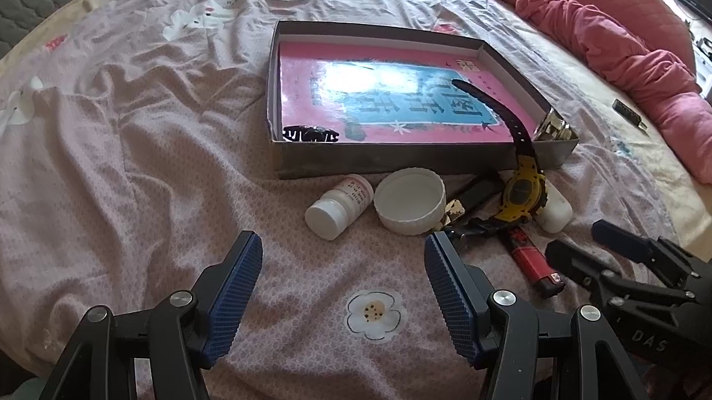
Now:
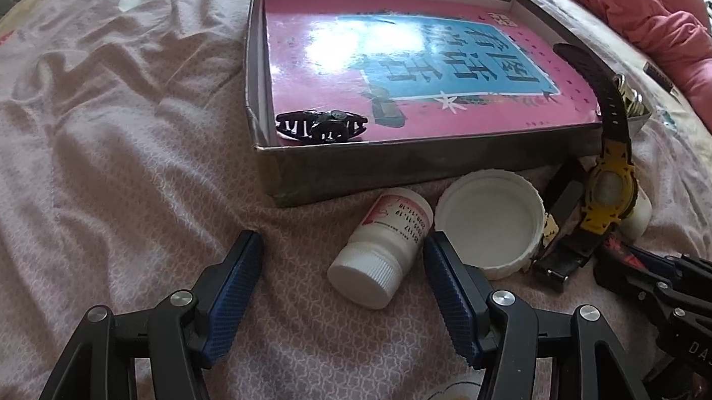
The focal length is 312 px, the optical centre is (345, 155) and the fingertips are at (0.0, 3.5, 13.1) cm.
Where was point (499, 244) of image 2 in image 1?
[411, 210]
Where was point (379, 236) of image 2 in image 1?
[338, 197]
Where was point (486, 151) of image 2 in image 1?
[415, 158]
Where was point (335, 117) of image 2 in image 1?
[318, 130]
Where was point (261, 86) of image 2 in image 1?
[275, 109]
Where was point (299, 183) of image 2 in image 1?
[294, 166]
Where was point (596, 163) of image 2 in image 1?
[513, 175]
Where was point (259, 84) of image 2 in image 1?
[273, 107]
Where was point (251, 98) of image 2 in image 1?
[269, 115]
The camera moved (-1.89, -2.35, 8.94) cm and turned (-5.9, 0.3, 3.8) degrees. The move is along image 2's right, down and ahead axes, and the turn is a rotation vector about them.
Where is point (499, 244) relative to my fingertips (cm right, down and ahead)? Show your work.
Same point in image 1: (411, 210)
Lens distortion: too large to triangulate
Depth ≈ 11.3 cm
Right of the camera ≈ 6.3 cm
Down from the camera ≈ 3.7 cm
From the fingertips = (right, down, depth) − fingertips = (6.3, 3.7, 11.3) − (0.0, 3.5, 13.1) = (6.3, 0.2, -1.8) cm
Between the fingers? no
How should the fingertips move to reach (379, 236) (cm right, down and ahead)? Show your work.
Same point in image 1: (338, 197)
Lens distortion: small
Without the rotation = (338, 197) rotated by (5.9, -0.3, -3.8) degrees = (338, 165)
Shift in y = 165 − 236 = -71 px
Pixels from centre = 165 − 155 = 10 px
Depth = (focal length × move down − pixels from centre × move ahead) / shift = (312 × (-2.35) − 10 × 8.94) / (-71) = (-733.2 − 89.4) / (-71) = -822.6 / (-71) = 11.6 cm
Right of the camera = (x − centre x) × depth / focal length = (379 − 345) × 11.6 / 312 = 1.3 cm
Down from the camera = (y − centre y) × depth / focal length = (236 − 155) × 11.6 / 312 = 3.0 cm
From the fingertips = (right, down, depth) − fingertips = (1.3, 3.0, 11.6) − (0.0, 3.5, 13.1) = (1.3, -0.5, -1.5) cm
Between the fingers? yes
